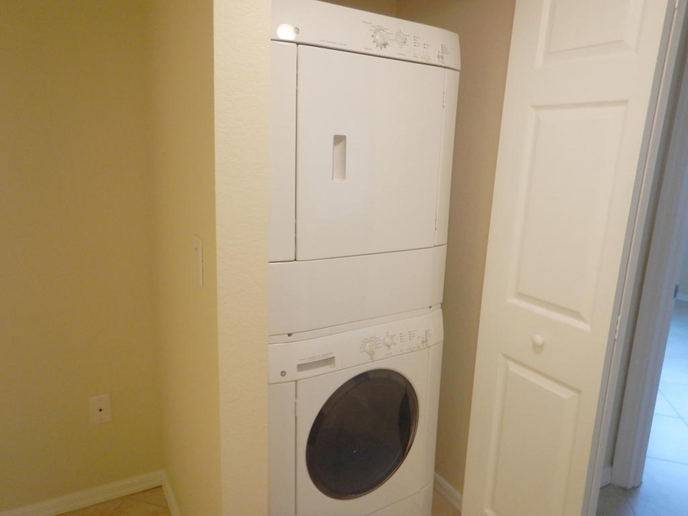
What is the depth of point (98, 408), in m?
1.837
